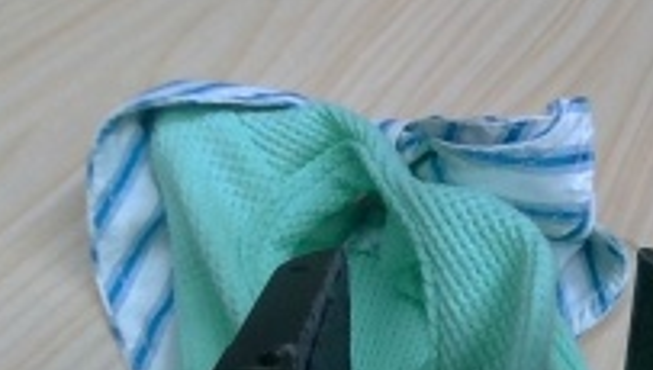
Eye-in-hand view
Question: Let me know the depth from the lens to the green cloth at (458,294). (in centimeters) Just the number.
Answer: 13.4

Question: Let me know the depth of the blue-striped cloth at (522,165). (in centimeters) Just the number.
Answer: 15.0

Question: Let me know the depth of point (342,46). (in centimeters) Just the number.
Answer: 26.2

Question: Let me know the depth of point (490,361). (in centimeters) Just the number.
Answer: 12.6

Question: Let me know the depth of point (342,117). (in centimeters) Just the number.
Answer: 18.3

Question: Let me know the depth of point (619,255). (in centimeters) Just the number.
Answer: 18.4

